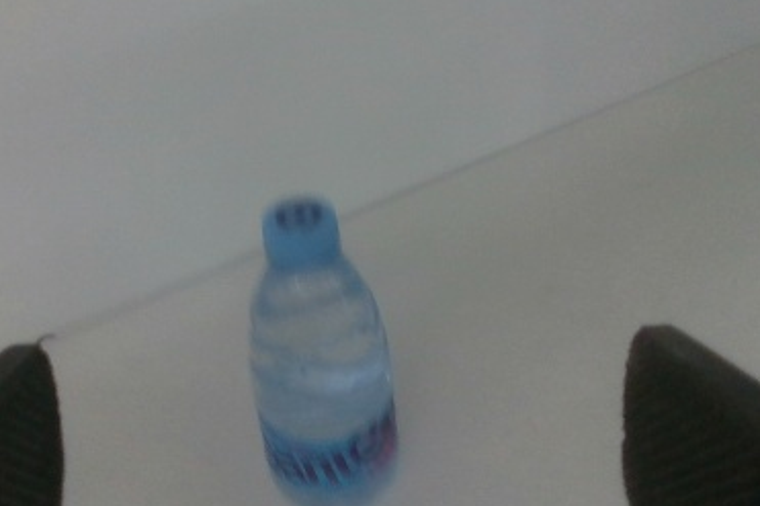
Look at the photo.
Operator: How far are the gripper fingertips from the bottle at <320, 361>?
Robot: 27 centimeters
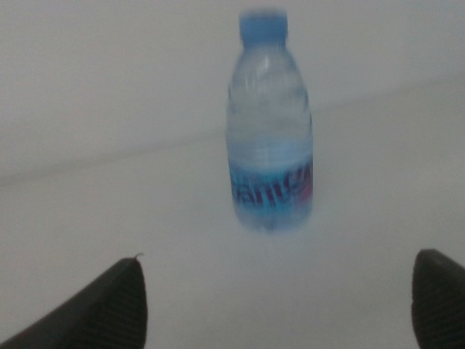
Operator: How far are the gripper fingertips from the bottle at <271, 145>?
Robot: 18 centimeters
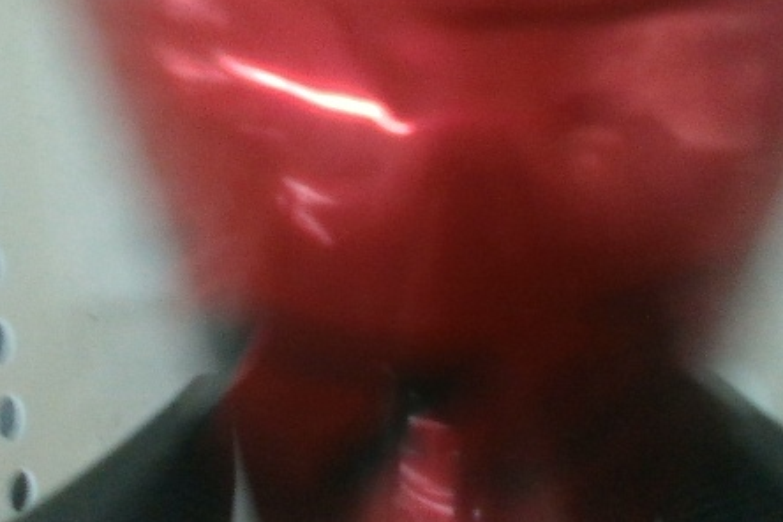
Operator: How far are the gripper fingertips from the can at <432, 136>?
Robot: 9 centimeters
